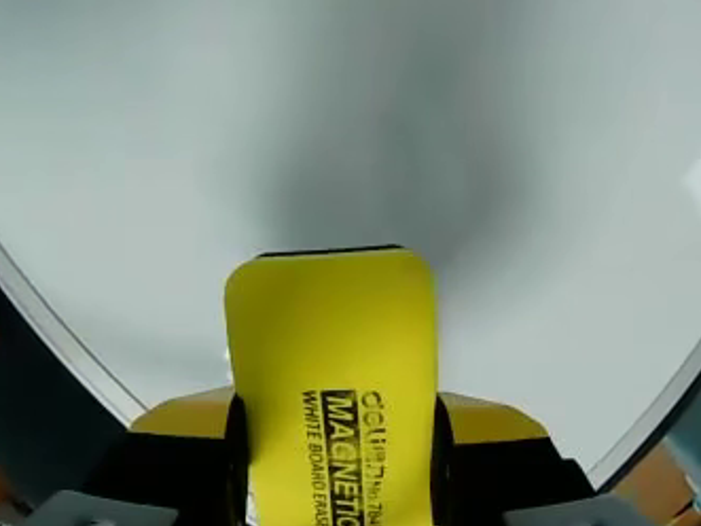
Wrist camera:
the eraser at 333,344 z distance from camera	9 centimetres
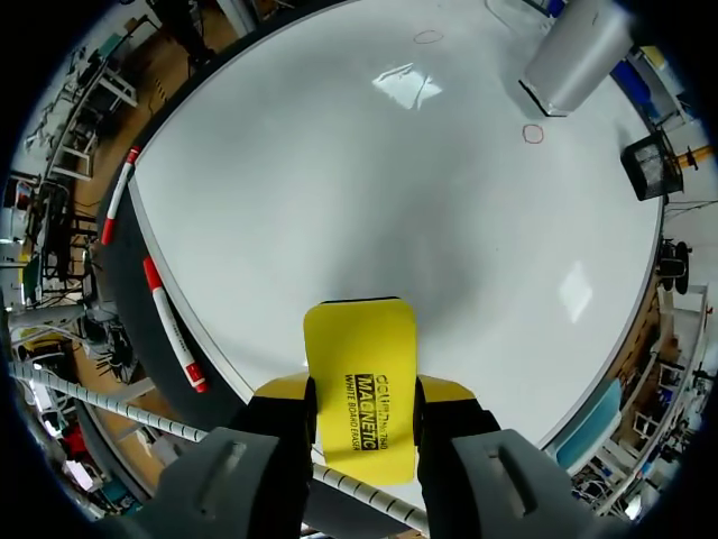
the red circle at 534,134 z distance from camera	15 centimetres
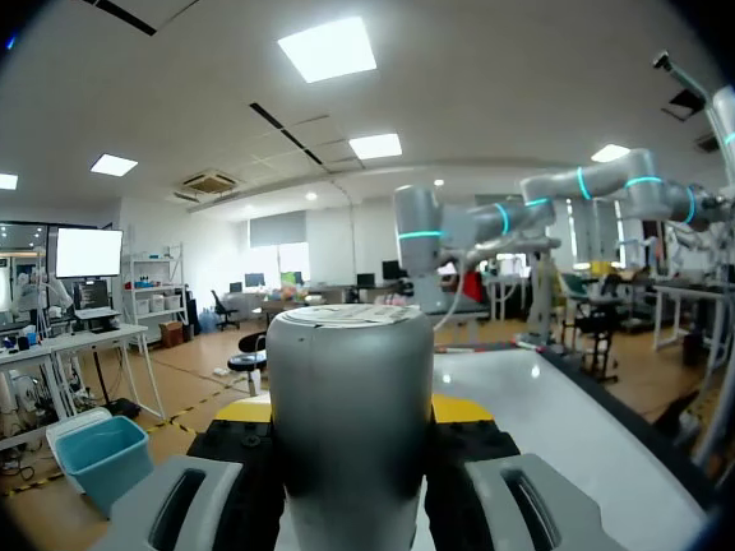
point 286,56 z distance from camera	146 centimetres
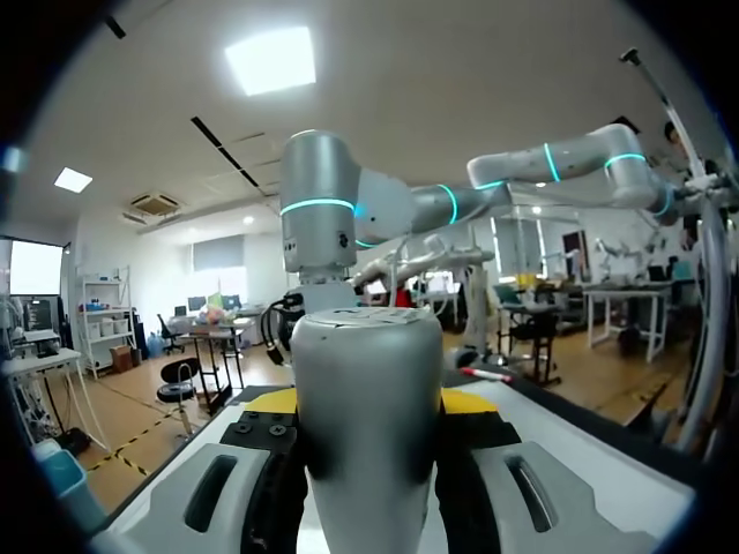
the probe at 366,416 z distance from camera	6 centimetres
